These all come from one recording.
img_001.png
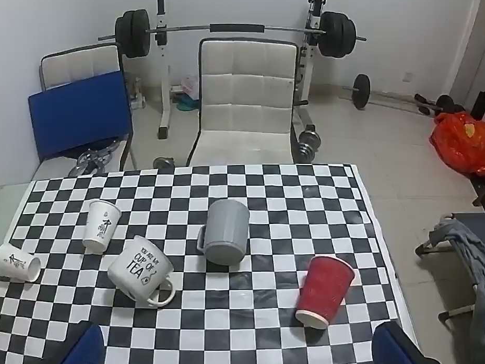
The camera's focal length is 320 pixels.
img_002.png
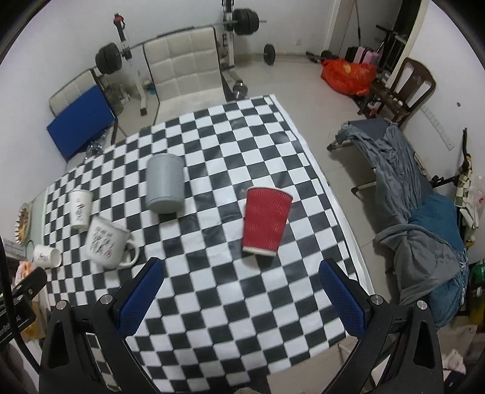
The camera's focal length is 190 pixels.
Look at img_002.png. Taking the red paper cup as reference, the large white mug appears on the left side in the photo.
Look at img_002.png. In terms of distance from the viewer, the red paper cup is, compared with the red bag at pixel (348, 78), closer.
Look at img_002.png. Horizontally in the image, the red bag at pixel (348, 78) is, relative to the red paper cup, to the right.
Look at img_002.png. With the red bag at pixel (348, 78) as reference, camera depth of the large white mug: closer.
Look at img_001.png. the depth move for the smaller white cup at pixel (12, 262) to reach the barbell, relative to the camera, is farther
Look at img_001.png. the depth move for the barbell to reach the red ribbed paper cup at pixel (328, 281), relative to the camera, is closer
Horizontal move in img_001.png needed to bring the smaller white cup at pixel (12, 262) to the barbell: right.
